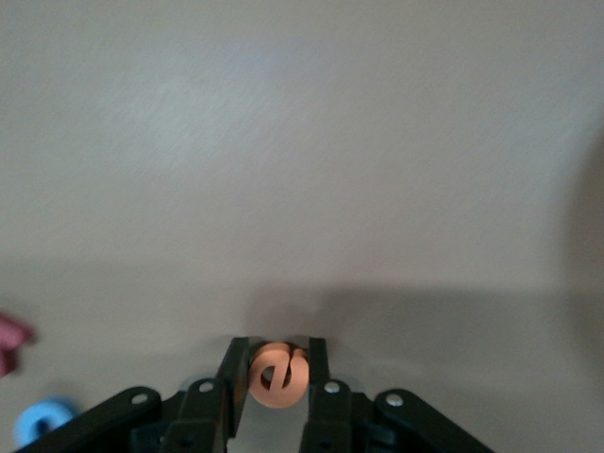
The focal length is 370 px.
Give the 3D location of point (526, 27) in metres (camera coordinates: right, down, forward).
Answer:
(0.096, -0.087, 0.157)

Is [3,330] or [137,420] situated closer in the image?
[137,420]

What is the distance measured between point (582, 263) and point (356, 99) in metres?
0.12

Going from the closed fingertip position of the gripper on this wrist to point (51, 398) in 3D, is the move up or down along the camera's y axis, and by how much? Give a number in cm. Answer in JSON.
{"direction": "down", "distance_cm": 2.0}

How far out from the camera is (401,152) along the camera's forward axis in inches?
6.34

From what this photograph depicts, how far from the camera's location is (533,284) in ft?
0.53

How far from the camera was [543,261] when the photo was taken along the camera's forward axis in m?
0.16

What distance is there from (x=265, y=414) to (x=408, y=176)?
12.6cm

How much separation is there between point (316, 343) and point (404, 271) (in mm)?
50

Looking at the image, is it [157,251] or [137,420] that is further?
[157,251]

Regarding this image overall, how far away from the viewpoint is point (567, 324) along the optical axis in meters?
0.16

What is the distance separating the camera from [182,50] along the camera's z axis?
16.4 centimetres

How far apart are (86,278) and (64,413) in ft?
0.20

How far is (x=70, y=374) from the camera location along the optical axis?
170 millimetres

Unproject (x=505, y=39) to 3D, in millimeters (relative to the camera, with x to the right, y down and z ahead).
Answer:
(88, -82, 158)

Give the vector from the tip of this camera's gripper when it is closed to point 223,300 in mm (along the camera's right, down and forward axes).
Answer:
(-26, -27, 2)

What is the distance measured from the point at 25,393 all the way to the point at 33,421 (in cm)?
1.6

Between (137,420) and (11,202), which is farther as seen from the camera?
(11,202)

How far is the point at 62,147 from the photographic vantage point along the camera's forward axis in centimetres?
16.7

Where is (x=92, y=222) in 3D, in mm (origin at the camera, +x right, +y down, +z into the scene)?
(-98, -3, 167)

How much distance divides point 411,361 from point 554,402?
6.6cm

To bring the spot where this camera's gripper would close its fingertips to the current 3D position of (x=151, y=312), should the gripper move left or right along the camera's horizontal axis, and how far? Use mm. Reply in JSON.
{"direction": "left", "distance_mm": 60}

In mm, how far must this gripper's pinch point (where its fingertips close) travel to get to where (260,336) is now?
14

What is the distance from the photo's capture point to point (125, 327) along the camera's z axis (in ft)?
0.55

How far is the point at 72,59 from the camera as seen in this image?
166 mm
